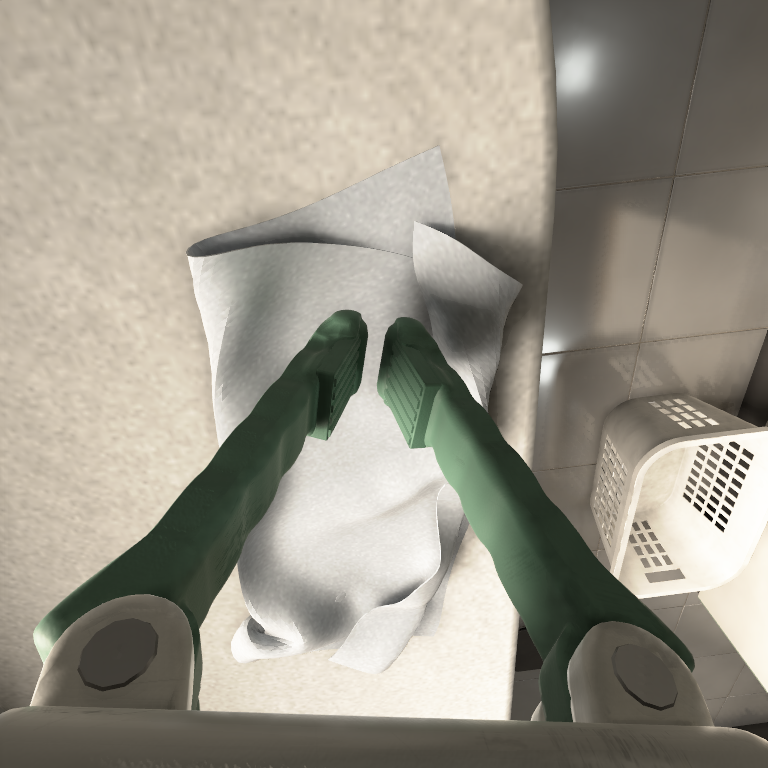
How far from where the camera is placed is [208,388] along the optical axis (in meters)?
0.21

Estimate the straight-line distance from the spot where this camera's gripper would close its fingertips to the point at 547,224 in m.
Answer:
0.09

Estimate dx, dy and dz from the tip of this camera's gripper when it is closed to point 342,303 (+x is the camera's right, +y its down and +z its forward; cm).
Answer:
(-1.3, -2.1, 1.7)

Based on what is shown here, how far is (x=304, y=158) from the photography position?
167 mm

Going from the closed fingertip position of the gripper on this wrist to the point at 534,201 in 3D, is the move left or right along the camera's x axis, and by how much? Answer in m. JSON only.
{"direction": "right", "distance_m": 0.063}

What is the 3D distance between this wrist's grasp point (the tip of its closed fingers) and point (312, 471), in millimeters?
90

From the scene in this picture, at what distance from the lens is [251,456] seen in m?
0.10

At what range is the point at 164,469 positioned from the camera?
9.16 inches

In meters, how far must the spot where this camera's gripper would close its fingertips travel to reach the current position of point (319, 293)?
0.04

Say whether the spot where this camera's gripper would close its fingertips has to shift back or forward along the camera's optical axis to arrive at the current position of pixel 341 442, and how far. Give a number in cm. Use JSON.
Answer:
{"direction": "forward", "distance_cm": 5.4}

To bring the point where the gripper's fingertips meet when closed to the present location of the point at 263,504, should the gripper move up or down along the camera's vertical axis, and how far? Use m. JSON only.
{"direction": "down", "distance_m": 0.041}

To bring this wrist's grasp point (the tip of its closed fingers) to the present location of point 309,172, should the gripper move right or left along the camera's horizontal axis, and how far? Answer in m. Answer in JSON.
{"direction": "left", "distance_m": 0.023}

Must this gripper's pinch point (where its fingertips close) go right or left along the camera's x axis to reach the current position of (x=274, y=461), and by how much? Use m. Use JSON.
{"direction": "left", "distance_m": 0.022}

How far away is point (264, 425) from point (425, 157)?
0.383 ft

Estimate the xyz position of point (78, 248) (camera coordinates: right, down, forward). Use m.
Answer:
(-0.116, -0.052, 0.177)

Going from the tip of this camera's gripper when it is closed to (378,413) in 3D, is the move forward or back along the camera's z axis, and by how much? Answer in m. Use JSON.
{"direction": "forward", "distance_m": 0.044}

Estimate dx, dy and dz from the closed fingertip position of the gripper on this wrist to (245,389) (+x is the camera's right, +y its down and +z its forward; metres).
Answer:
(-0.054, 0.014, 0.020)

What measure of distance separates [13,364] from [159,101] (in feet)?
0.42

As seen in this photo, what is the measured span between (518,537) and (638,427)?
4.164 feet

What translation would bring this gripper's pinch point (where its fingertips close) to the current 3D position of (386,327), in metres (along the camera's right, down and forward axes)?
(0.006, -0.012, 0.025)
